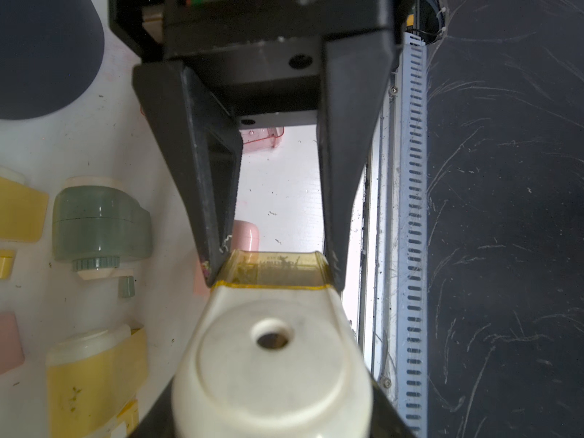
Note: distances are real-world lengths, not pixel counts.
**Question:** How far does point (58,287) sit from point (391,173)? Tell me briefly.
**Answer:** Point (391,173) and point (58,287) sit about 0.41 metres from each other.

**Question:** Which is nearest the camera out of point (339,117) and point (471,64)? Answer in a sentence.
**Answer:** When point (339,117) and point (471,64) are compared by distance to the camera, the closer is point (339,117).

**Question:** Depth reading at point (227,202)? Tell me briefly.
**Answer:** Point (227,202) appears at a camera distance of 0.11 metres.

